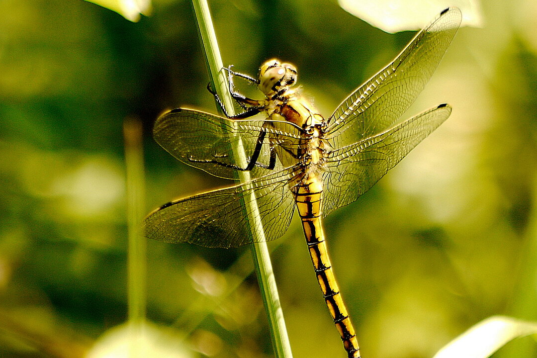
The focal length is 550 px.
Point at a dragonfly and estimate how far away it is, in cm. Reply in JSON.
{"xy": [299, 157], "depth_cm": 8.0}
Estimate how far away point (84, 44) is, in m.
0.109
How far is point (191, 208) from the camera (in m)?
0.071
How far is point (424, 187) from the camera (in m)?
0.110
